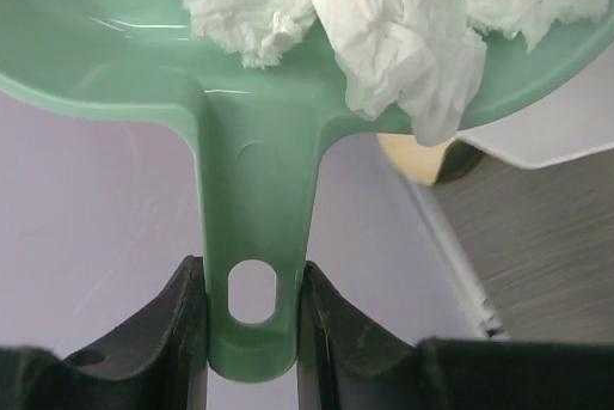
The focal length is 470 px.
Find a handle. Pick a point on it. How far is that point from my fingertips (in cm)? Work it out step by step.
Where the fingertips would meet: pixel (254, 263), depth ≈ 14.9 cm
Handle: pixel (257, 152), depth ≈ 10.6 cm
Ahead = object depth - fingertip depth = 10.6 - 14.9 = -4.3 cm
Right of the fingertips ≈ 0.2 cm
Down from the fingertips ≈ -3.0 cm
Straight-line distance = √(ahead² + right² + down²) = √((-4.3)² + 0.2² + (-3.0)²) = 5.2 cm
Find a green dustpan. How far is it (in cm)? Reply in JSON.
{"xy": [50, 5], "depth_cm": 10.8}
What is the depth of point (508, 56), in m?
0.10
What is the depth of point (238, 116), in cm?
10.2
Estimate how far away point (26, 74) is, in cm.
9.6
